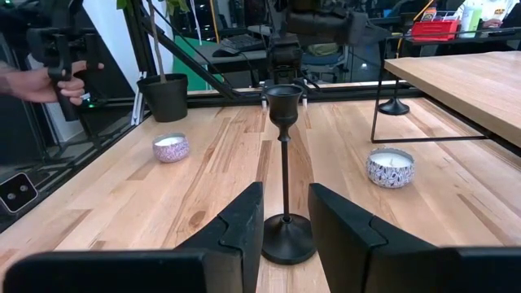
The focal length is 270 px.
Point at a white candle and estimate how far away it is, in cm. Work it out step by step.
Location: (389, 159)
Opposite edges: (371, 159), (409, 159)
Apparent span = 409 - 371 = 38 px
Real span ≈ 5.0 cm
Depth = focal length * real span / apparent span = 270 * 5.0 / 38 = 35.5 cm
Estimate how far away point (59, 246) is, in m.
0.31
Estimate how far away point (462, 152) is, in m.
0.43
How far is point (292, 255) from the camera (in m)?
0.27
